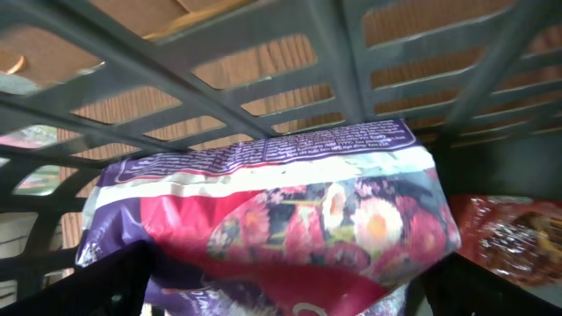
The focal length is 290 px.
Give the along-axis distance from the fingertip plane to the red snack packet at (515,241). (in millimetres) 35
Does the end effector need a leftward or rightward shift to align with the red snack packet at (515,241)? right
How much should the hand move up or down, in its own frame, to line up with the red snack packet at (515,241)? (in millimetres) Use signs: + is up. -24
